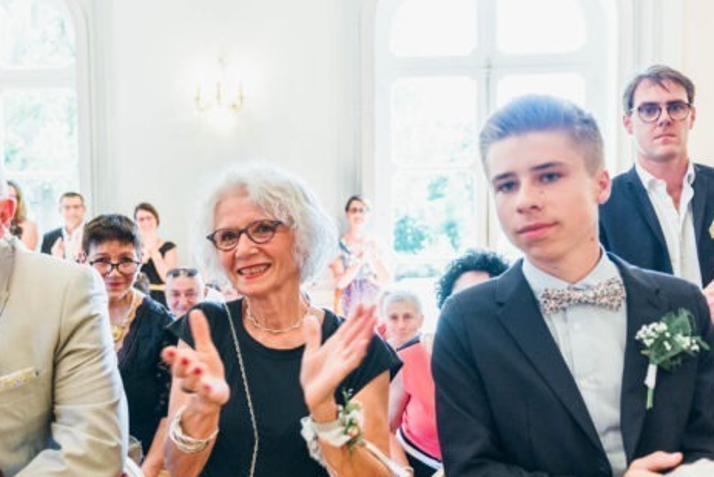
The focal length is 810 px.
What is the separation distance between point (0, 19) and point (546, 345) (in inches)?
320

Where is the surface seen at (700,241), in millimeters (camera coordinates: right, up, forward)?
(1036, -12, 2534)

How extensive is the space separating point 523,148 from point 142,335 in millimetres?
1658

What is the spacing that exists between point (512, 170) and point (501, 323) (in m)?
0.27

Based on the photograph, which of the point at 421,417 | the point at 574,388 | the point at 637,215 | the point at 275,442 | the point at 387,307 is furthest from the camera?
the point at 387,307

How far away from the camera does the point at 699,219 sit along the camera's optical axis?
254cm

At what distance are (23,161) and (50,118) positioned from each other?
0.54m

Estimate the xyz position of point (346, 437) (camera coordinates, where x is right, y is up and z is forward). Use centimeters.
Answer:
(-2, -39, 158)

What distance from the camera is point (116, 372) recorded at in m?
1.60

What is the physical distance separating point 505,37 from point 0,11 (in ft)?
16.5

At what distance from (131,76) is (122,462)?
6276 mm

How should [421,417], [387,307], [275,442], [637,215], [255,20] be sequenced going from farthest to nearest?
1. [255,20]
2. [387,307]
3. [421,417]
4. [637,215]
5. [275,442]

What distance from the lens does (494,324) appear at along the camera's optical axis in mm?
1491

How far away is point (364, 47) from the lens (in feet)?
23.9

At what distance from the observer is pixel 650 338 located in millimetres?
1393

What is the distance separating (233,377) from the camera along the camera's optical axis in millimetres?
1779

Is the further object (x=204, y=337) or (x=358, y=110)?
(x=358, y=110)

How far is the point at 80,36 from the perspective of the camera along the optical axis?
7327mm

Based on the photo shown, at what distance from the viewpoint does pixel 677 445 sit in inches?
56.1

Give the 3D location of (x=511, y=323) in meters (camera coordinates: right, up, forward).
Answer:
(0.28, -0.15, 1.47)

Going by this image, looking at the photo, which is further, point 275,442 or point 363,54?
point 363,54

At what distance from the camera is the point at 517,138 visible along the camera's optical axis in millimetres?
1478
